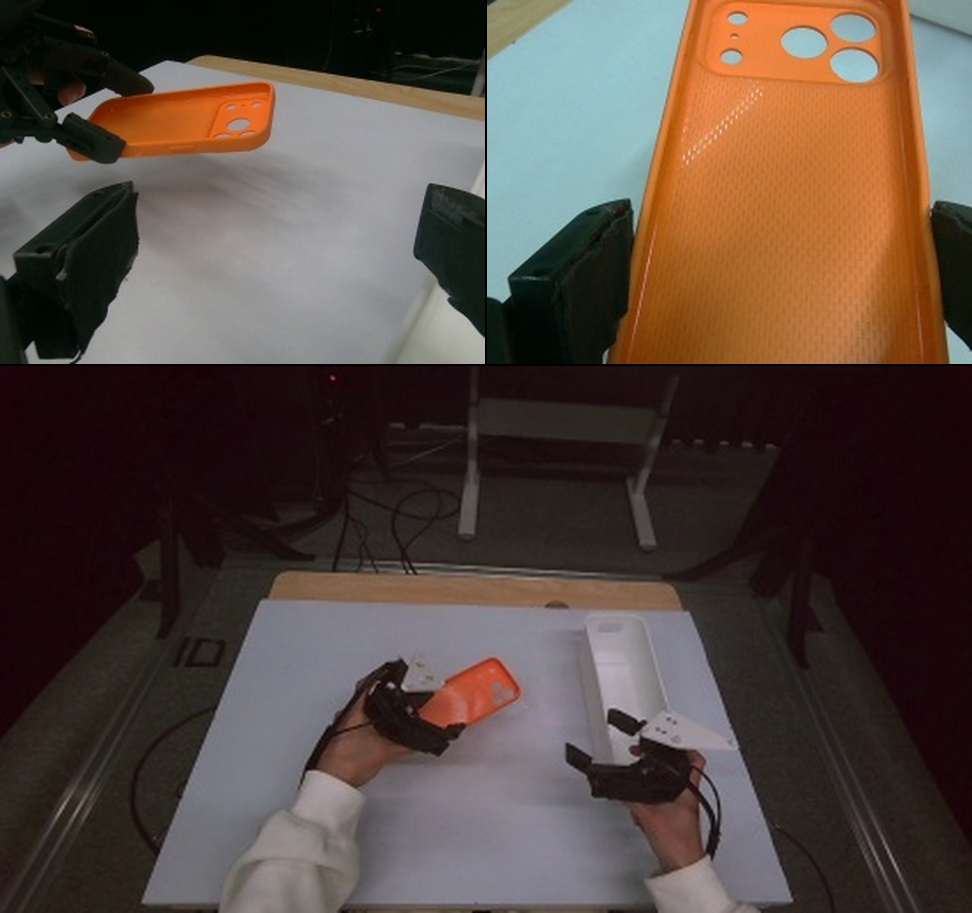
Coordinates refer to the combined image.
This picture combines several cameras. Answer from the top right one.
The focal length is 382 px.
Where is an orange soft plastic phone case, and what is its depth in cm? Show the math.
Position in the image: (785, 237)
Opposite edges: (643, 209), (928, 209)
Size in pixels = 928 - 643 = 285 px
Real size ≈ 6.8 cm
Depth = focal length * real size / size in pixels = 382 * 6.8 / 285 = 9.1 cm
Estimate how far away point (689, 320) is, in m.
0.085
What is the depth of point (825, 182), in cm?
9.9
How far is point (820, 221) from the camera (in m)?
0.095
